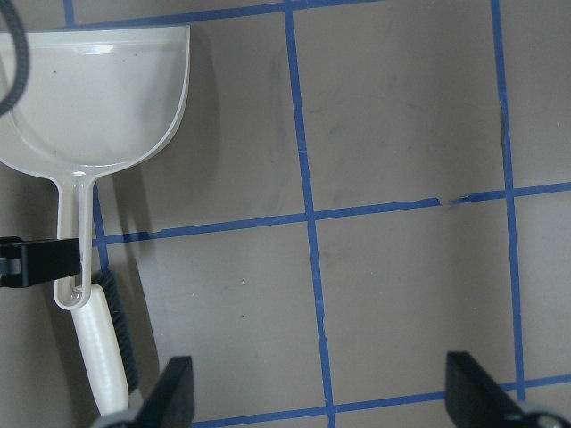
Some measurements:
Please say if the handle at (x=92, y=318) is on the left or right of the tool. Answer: My answer: left.
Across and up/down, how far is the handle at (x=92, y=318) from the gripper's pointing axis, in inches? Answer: It's 8.6 inches to the left and 3.1 inches down.
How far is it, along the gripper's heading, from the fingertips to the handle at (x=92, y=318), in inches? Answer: That'd be 10.3 inches.
